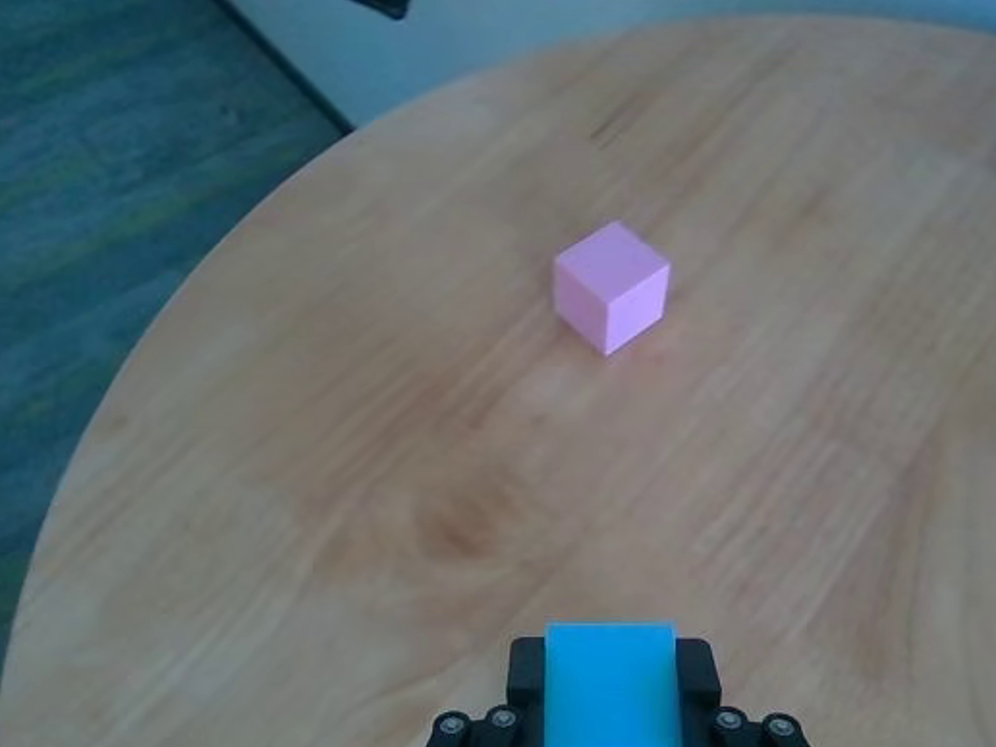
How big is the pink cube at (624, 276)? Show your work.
Physical span ≈ 4.3 cm
Endpoints: (564, 318), (658, 253)
Span in the image = √((658 - 564)² + (318 - 253)²) = 114 px
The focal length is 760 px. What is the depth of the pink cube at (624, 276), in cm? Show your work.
Depth = focal length · physical span / span in the image = 760 · 4.3 / 114 = 28.7 cm
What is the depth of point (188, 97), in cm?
151.5
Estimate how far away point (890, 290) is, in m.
0.31
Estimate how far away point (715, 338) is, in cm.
29.7
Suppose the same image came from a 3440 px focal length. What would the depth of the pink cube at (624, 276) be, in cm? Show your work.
Depth = focal length · physical span / span in the image = 3440 · 4.3 / 114 = 129.8 cm
